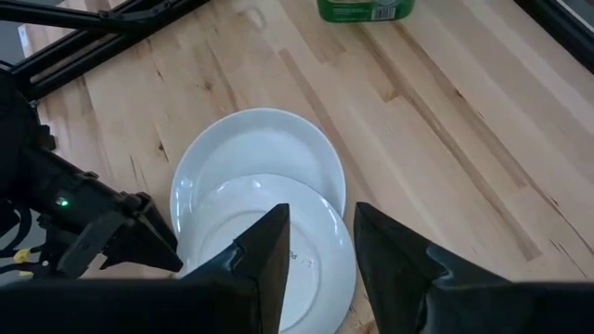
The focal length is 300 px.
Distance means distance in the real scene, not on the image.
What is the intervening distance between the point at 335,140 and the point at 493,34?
258mm

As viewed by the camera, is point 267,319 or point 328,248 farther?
point 328,248

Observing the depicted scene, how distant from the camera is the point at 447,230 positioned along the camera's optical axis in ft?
1.145

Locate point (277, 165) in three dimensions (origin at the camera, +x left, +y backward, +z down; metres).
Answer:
(0.025, -0.404, -0.001)

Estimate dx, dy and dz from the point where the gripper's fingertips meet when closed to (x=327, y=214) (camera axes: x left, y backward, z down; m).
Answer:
(-0.025, -0.245, 0.038)

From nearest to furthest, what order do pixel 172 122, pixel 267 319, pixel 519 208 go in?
pixel 267 319 → pixel 519 208 → pixel 172 122

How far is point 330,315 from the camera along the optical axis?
34.2cm

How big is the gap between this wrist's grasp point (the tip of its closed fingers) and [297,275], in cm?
26.3

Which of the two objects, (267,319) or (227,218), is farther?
(227,218)

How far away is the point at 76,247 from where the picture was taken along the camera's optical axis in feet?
0.823

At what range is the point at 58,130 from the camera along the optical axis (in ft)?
1.641

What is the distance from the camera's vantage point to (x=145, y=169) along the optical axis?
1.467 feet

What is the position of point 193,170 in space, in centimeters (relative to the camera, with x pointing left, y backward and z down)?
(14.3, -41.9, 0.5)

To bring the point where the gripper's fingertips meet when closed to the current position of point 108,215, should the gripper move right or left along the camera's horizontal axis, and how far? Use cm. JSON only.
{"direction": "left", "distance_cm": 17.9}

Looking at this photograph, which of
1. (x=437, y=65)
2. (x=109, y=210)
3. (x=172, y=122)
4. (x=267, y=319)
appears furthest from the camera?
(x=172, y=122)

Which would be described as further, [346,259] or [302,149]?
[302,149]

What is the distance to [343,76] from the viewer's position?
1.407 feet

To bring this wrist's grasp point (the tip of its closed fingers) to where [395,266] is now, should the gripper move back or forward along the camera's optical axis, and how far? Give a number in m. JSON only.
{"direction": "back", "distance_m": 0.035}

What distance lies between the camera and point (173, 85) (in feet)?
1.577

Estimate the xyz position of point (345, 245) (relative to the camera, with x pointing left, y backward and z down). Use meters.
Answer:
(-0.057, -0.348, 0.091)

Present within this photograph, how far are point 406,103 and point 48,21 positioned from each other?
0.518 metres

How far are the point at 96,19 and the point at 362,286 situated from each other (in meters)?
0.547

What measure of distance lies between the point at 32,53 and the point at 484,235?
31.23 inches

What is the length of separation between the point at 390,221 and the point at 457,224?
0.312m

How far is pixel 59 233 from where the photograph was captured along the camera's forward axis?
11.57 inches

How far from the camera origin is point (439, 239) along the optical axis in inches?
13.69

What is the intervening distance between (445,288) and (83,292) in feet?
0.183
